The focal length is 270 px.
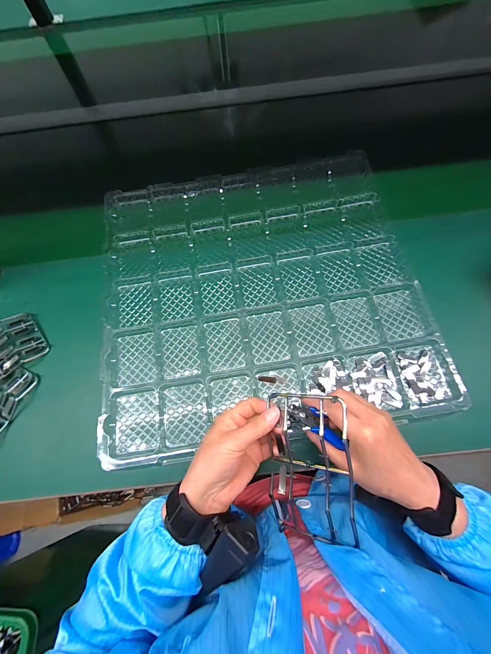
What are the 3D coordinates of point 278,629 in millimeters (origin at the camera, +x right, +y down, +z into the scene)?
(23, 207, 182)

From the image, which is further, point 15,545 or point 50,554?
point 15,545

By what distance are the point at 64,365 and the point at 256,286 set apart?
341 mm

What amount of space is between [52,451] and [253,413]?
0.309 m

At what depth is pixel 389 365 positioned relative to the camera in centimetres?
40.0

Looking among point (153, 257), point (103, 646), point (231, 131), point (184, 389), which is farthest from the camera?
point (231, 131)

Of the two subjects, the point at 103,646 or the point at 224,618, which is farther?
the point at 103,646

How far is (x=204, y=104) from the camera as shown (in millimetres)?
751

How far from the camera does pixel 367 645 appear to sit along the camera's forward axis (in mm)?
184

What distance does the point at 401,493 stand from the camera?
266mm

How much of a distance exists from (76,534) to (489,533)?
118.3 cm

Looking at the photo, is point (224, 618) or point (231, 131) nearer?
point (224, 618)

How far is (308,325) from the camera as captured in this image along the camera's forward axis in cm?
43.2

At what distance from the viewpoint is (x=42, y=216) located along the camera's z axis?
57.7 centimetres

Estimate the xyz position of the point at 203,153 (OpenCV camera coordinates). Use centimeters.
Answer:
(-21.2, -88.1, 135.0)

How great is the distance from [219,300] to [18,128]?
639 mm

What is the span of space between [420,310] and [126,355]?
476mm

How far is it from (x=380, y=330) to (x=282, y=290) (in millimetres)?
167

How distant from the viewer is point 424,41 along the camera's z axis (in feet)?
4.411

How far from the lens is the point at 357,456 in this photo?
0.278 m

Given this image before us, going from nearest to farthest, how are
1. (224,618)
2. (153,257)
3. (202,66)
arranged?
1. (224,618)
2. (153,257)
3. (202,66)

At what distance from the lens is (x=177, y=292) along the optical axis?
1.520 ft

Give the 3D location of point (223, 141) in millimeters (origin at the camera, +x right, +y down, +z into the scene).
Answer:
(-110, -931, 1337)
